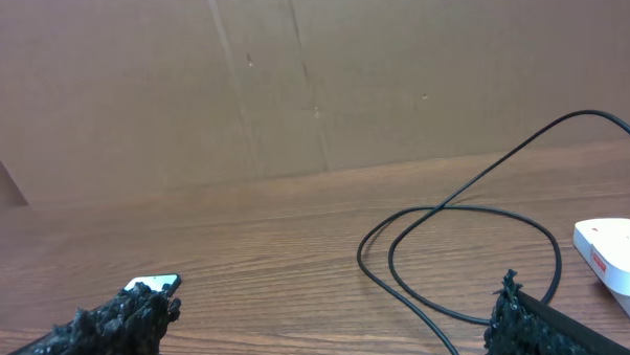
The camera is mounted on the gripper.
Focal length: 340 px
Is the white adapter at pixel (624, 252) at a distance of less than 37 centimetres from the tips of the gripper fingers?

Yes.

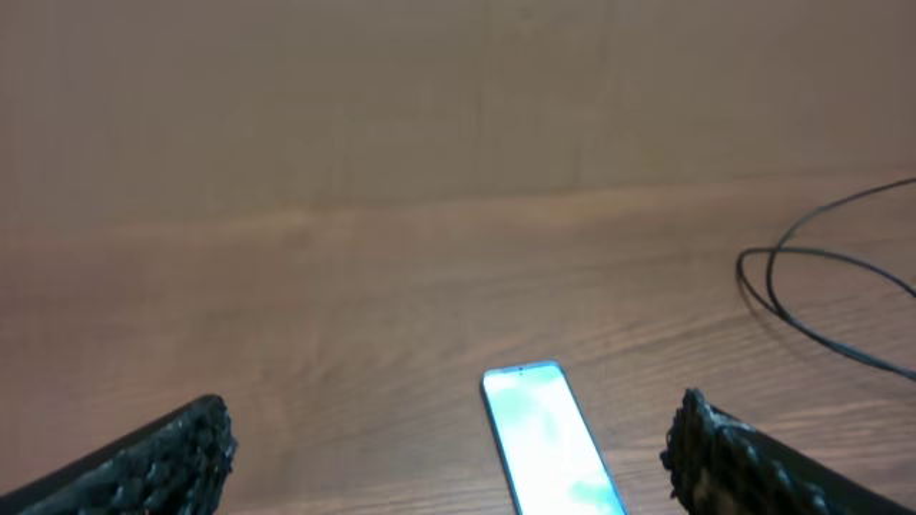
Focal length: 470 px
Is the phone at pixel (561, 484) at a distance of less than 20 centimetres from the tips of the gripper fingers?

No.

